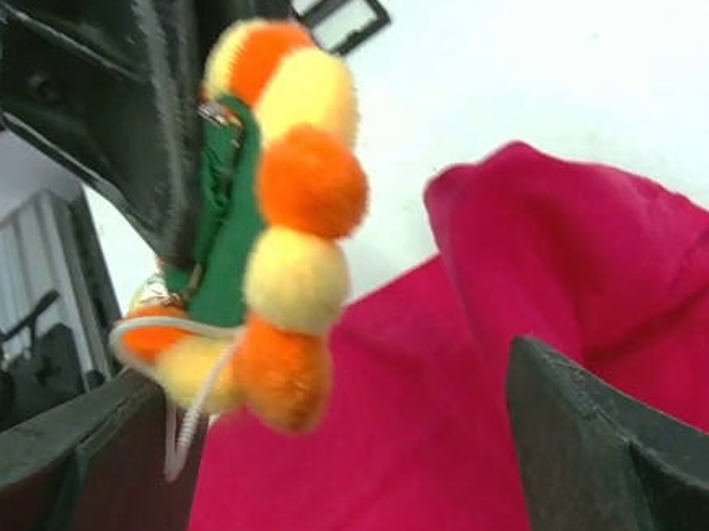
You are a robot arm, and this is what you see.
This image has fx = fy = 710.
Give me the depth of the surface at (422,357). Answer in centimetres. 42.0 cm.
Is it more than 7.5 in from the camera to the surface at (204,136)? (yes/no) No.
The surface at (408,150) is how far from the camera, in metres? 0.519 m.
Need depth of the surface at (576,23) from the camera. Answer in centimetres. 50.0 cm.
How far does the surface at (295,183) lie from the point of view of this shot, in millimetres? 93 mm.
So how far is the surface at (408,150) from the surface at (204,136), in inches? 16.0 in.
